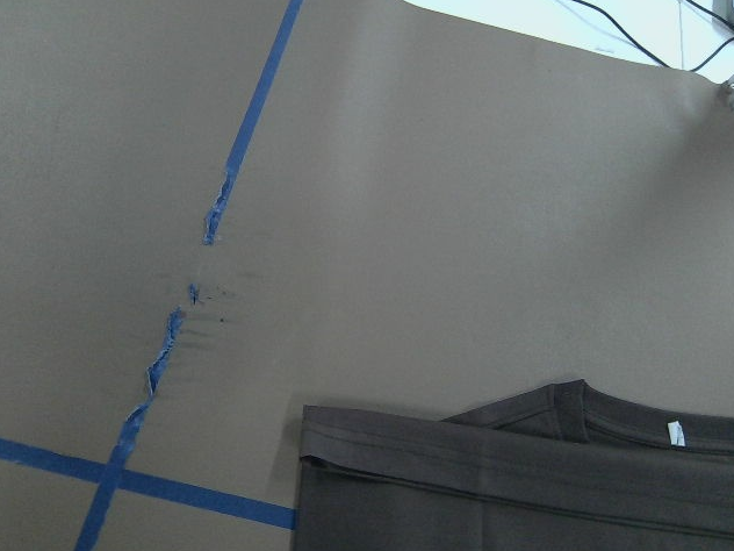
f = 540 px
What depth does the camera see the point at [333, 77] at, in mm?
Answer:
about 416 mm
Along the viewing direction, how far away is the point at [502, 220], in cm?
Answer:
about 38.2 cm
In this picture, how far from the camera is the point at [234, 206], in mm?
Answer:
about 362 mm
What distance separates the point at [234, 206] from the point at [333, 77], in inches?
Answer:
about 5.3 in
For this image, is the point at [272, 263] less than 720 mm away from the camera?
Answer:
yes
